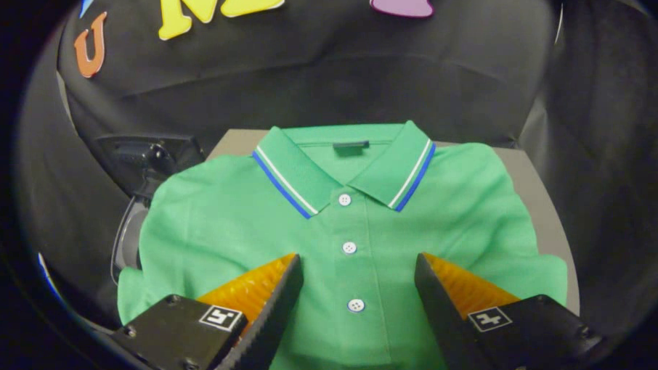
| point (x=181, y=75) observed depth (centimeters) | 48 |
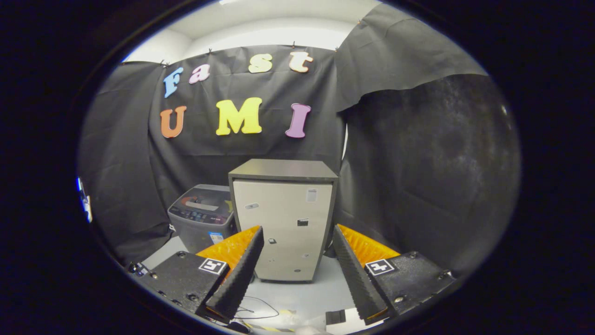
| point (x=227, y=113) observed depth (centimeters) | 95 |
